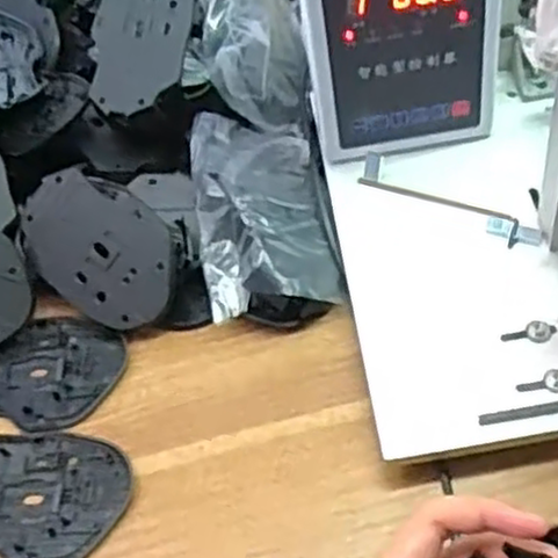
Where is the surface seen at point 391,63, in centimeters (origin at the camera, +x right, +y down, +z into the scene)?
(6.5, -12.5, 48.3)

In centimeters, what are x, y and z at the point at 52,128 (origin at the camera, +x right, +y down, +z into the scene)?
(-15.3, -10.3, 57.2)

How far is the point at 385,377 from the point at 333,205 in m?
0.13

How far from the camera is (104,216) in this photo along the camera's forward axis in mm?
503

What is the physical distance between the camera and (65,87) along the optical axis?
59.5cm

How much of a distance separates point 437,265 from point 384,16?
14.2cm

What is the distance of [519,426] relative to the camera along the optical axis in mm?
411

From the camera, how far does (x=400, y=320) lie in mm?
456

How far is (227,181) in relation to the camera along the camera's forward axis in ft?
1.64

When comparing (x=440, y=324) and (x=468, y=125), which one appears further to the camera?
(x=468, y=125)

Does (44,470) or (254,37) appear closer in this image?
(44,470)

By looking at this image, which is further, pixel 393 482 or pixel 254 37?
pixel 254 37

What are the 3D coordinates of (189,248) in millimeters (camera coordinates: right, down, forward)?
(-53, -18, 504)

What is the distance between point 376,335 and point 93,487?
0.561 ft

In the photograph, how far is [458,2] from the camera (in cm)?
45.5

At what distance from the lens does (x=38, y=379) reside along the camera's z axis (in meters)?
0.49

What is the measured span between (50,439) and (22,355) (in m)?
0.06

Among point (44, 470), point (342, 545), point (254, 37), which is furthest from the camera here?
point (254, 37)

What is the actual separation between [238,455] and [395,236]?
0.16 meters

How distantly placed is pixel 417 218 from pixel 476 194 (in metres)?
0.11

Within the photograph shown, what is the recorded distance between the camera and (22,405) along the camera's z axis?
0.49m

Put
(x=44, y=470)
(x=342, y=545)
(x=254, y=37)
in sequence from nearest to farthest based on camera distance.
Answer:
1. (x=342, y=545)
2. (x=44, y=470)
3. (x=254, y=37)

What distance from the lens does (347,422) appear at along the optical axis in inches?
17.82
